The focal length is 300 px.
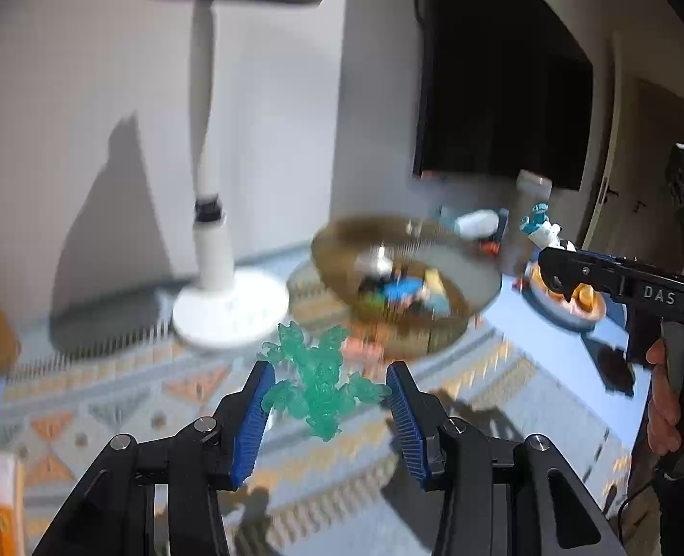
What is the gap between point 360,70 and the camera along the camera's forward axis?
15.33 inches

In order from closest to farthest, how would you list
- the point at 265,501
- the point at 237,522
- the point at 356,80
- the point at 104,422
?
the point at 237,522
the point at 265,501
the point at 104,422
the point at 356,80

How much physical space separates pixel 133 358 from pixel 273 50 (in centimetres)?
44.1

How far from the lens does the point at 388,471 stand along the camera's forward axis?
0.695 feet

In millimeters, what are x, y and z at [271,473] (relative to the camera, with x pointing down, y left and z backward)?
(162, 57, -202)

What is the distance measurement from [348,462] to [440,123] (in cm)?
45.3

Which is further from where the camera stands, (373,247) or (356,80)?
(373,247)

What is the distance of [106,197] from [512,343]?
0.588 metres

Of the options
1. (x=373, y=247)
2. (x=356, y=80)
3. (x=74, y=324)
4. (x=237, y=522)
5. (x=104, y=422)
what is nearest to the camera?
(x=237, y=522)

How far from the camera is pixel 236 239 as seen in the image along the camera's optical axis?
435 millimetres

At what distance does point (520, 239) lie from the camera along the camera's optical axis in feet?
1.561

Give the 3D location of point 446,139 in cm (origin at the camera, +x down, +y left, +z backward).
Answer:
(-22.0, -16.7, -41.2)

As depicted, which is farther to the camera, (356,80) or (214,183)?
(356,80)

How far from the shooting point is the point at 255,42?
29.4 centimetres

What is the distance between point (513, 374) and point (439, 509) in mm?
198

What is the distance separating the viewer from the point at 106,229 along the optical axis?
12.26 inches

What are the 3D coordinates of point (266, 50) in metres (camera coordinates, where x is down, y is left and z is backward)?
(-0.313, 0.098, -0.308)

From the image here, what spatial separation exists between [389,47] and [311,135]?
0.217 meters

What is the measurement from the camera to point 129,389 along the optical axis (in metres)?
0.246

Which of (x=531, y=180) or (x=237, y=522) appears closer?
(x=237, y=522)

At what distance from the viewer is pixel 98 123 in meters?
0.240

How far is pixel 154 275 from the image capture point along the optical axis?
1.265 feet

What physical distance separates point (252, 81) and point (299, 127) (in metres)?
0.101
